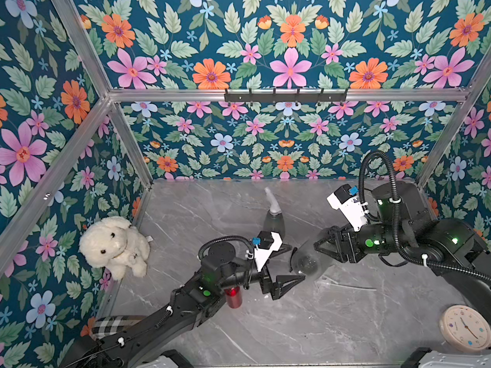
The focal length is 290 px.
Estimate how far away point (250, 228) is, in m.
1.085
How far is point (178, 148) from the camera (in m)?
1.134
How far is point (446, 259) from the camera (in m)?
0.420
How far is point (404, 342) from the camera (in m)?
0.828
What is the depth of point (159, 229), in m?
1.081
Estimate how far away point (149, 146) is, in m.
1.129
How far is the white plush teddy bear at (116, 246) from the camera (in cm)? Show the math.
Opposite edges: (86, 227), (146, 265)
Real span ≈ 21.7 cm
Span in the image = √((146 - 86)² + (265 - 227)²) = 71 px
Distance from the camera = focal length · real span / span in the image = 290 · 21.7 / 71 = 88.6 cm
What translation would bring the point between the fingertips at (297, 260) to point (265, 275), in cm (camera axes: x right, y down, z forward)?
-7.8, 1.9, -7.3
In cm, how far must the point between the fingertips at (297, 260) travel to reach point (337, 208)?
19.0
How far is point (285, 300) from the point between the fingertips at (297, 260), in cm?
26.5
